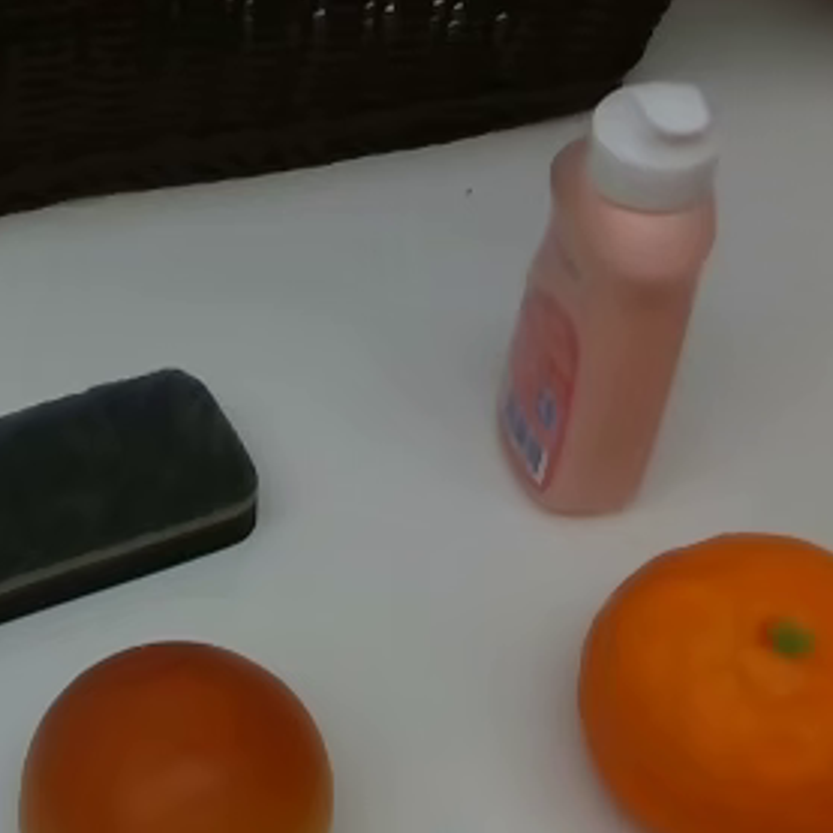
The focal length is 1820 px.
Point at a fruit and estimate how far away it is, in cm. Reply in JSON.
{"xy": [172, 795], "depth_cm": 33.8}
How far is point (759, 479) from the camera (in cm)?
45.4
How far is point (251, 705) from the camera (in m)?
0.351
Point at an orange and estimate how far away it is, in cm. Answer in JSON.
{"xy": [759, 699], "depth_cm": 35.1}
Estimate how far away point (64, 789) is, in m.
0.347
